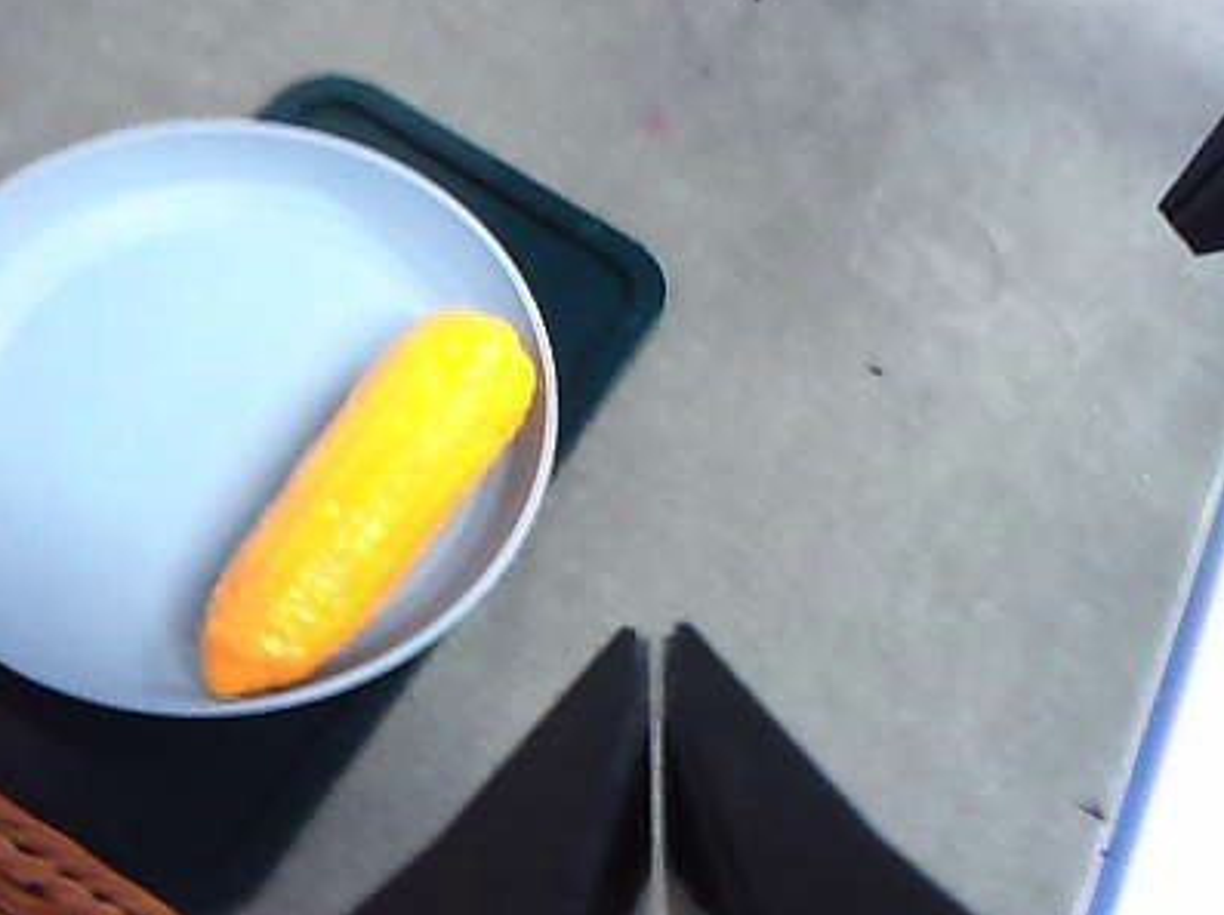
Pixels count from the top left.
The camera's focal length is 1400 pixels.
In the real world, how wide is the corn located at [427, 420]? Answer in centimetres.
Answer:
4.6
